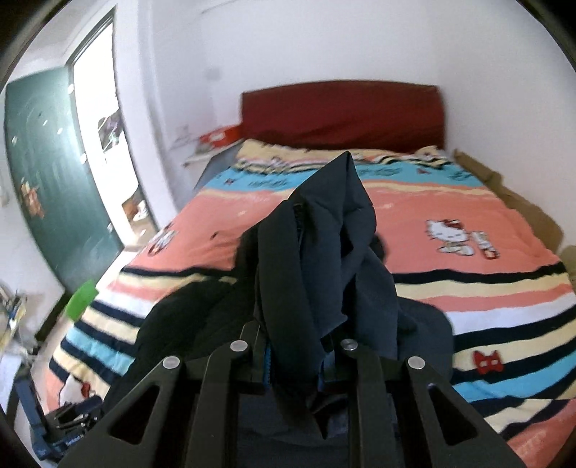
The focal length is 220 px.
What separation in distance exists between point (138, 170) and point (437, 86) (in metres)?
2.175

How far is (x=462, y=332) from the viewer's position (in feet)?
1.007

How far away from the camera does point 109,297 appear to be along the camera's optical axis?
19.03 inches

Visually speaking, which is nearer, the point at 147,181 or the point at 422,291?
the point at 422,291

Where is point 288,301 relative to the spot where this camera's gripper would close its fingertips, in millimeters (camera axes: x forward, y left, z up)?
(-45, 3, 15)

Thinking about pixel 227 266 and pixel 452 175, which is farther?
pixel 452 175

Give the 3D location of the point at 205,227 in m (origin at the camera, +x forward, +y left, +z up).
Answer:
(0.754, 0.317, 0.065)

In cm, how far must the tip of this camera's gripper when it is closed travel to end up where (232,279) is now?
36.8

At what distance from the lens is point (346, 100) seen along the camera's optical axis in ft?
4.015

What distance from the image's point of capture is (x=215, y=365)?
6.4cm

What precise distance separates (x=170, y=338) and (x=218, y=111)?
5.880 ft

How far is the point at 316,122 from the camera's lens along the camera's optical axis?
1.327 metres

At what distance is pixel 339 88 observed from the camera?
1196mm

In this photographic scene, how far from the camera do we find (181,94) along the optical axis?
1105 mm

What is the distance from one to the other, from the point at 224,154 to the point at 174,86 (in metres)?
0.638

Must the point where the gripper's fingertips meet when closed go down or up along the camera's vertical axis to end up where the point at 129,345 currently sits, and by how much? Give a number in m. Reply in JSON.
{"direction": "down", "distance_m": 0.187}

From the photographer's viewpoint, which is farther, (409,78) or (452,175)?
(409,78)

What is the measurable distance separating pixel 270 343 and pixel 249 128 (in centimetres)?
166.0

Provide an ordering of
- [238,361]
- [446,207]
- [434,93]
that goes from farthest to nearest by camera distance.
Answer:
[434,93]
[446,207]
[238,361]

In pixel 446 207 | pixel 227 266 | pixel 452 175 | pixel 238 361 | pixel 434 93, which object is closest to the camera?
pixel 238 361

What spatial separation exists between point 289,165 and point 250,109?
1.984 feet

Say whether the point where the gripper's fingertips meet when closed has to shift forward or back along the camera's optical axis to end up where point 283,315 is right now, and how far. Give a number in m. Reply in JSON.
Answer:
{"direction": "back", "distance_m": 0.047}

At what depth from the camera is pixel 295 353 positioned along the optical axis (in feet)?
0.252

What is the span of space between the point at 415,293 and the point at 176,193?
139.7 centimetres

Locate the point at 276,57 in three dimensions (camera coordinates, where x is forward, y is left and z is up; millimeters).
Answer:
(1195, 127, 1387)

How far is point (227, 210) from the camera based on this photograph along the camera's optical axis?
0.849 meters

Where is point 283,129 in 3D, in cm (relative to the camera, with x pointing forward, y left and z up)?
(139.1, 7.2, 80.7)
